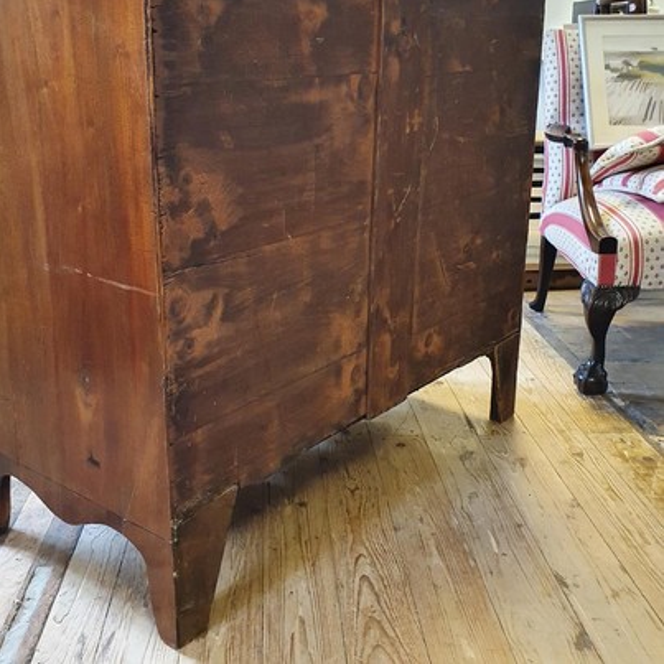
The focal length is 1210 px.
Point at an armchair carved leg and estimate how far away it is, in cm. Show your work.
Pixel: (598, 328)
Edges: (587, 394), (608, 287)
Span in the image = √((608 − 587)² + (394 − 287)²) = 109 px
Actual span ≈ 27.2 cm
Distance = focal length × actual span / span in the image = 1210 × 27.2 / 109 = 301.9 cm
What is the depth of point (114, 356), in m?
2.161
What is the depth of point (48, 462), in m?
2.320
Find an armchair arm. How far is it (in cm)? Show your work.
Pixel: (584, 188)
Edges: (562, 124), (607, 254)
Span in the image = √((607 − 562)² + (254 − 124)²) = 138 px
Actual span ≈ 34.6 cm
Distance = focal length × actual span / span in the image = 1210 × 34.6 / 138 = 303.4 cm
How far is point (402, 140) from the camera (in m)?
2.426
